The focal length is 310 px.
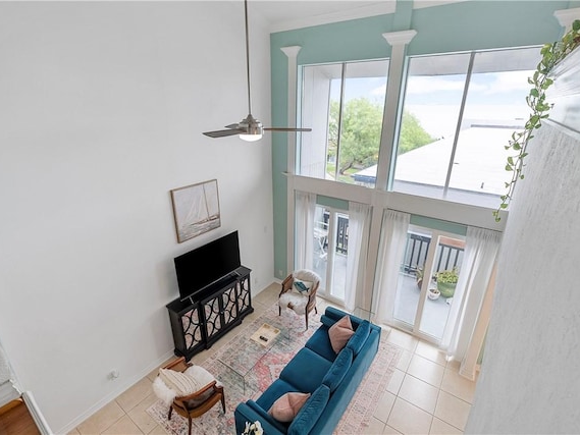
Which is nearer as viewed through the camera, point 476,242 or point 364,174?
point 476,242

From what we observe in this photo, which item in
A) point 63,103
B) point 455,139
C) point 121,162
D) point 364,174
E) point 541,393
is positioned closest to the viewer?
point 541,393

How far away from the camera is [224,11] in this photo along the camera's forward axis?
4.50m

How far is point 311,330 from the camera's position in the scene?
5544 millimetres

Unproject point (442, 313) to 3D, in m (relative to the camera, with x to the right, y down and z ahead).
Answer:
(2.71, 1.70, 5.52)

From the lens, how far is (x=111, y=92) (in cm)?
346

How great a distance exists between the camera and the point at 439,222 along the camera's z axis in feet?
15.3

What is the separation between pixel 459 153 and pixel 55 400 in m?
6.15

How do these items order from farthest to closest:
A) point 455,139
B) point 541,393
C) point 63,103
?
point 455,139 → point 63,103 → point 541,393

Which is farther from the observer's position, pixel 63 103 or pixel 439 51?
pixel 439 51

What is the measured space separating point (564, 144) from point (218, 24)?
4.75 meters

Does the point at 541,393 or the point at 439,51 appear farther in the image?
the point at 439,51

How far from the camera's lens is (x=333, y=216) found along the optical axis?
5.75 metres

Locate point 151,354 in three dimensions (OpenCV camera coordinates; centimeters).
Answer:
(-213, 209, 462)

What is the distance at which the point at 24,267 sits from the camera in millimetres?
3116

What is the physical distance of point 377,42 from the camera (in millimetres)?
4493

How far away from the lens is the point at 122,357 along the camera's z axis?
4.24 metres

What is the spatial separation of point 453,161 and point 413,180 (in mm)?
604

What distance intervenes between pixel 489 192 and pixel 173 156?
4396mm

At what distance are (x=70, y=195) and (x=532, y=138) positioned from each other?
13.9 feet

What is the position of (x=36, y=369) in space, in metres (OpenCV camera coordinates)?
(-2.87, 1.71, 3.36)

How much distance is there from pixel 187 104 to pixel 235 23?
1573 mm

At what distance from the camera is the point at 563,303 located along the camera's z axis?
66 cm
